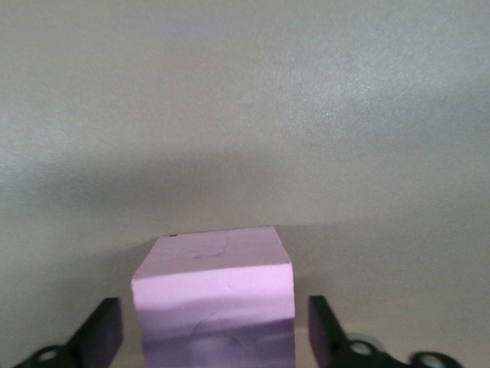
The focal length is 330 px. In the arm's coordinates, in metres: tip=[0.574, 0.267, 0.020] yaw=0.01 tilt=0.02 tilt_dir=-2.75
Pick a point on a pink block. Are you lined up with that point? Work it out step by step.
Pink block: at (213, 293)
Going straight down, the gripper lands at: (215, 301)
Offset right in the image ≈ 0.002 m
Offset up in the image ≈ 0.023 m
Image right, in the arm's axes = (cos(yaw), sin(yaw)) = (cos(0.01), sin(0.01)) = (1.000, 0.010)
Image up, in the arm's axes = (-sin(yaw), cos(yaw)) = (-0.010, 1.000)
Move = offset right · image right + offset up · image up = 0.002 · (1.000, 0.010) + 0.023 · (-0.010, 1.000) = (0.002, 0.023) m
New position = tip + move = (0.574, 0.267) + (0.002, 0.023) = (0.576, 0.290) m
Length of the move = √(0.002² + 0.023²) = 0.023 m
Lined up (within 0.02 m)? 0.023 ≥ 0.02, so no
